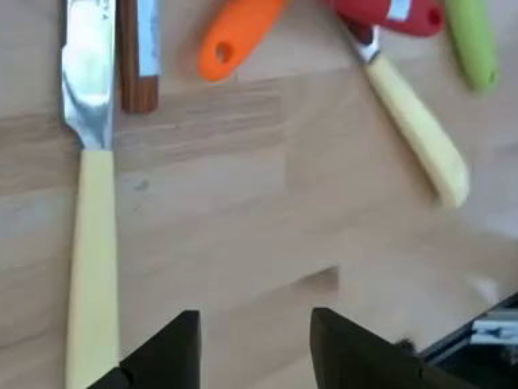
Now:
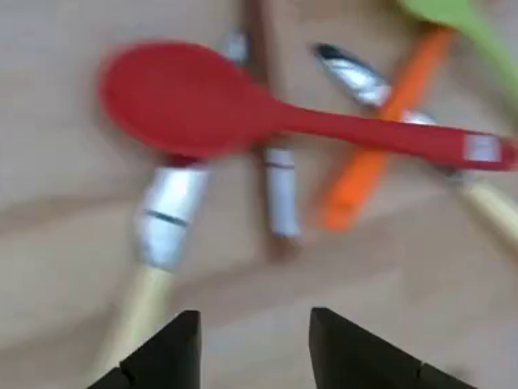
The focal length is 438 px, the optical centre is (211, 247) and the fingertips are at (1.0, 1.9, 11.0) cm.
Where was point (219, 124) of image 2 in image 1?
out of view
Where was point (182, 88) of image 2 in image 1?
out of view
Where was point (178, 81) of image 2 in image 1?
out of view
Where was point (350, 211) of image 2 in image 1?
[230, 58]
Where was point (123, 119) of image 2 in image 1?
out of view
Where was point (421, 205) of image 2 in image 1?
[317, 72]
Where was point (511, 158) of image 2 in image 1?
[436, 24]
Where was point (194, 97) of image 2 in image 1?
out of view
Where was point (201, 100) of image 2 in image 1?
out of view
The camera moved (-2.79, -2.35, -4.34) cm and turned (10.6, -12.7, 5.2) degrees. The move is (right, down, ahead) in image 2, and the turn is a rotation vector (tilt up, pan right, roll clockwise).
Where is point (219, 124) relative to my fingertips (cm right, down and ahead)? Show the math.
Match in image 1: out of view, so can't triangulate
Depth by eye ≈ 16.3 cm
Right of the camera = (x - centre x) · depth / focal length = (219 - 211) · 16.3 / 438 = 0.3 cm
Down from the camera = (y - centre y) · depth / focal length = (124 - 247) · 16.3 / 438 = -4.6 cm
Offset = (right, down, depth) - fingertips = (0.3, -4.6, 16.3) - (1.0, 1.9, 11.0) = (-0.7, -6.5, 5.3) cm
Would closing now pinch that exact spot? no
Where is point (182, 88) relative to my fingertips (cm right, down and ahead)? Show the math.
Match in image 1: out of view, so can't triangulate
Depth by eye ≈ 15.7 cm
Right of the camera = (x - centre x) · depth / focal length = (182 - 211) · 15.7 / 438 = -1.0 cm
Down from the camera = (y - centre y) · depth / focal length = (88 - 247) · 15.7 / 438 = -5.7 cm
Offset = (right, down, depth) - fingertips = (-1.0, -5.7, 15.7) - (1.0, 1.9, 11.0) = (-2.0, -7.6, 4.7) cm
Would closing now pinch that exact spot? no
